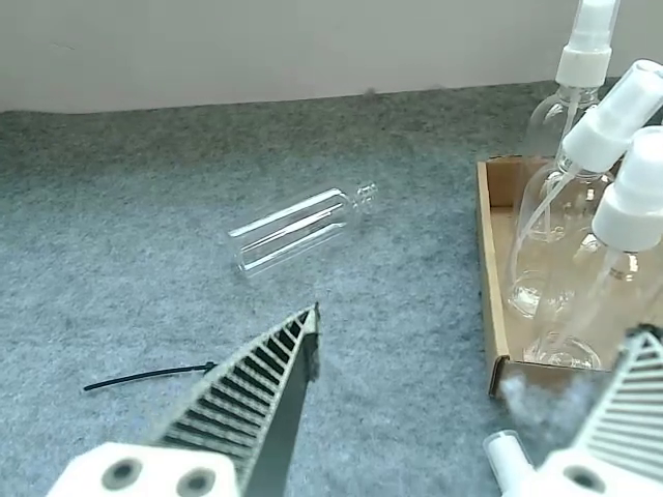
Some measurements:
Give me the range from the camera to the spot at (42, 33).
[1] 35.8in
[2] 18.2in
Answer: [2]
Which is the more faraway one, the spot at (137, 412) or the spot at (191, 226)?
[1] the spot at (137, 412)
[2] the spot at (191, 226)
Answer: [2]
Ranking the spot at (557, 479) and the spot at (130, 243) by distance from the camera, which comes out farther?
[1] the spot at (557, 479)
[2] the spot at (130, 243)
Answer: [2]
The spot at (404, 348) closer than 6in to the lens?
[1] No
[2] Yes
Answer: [1]
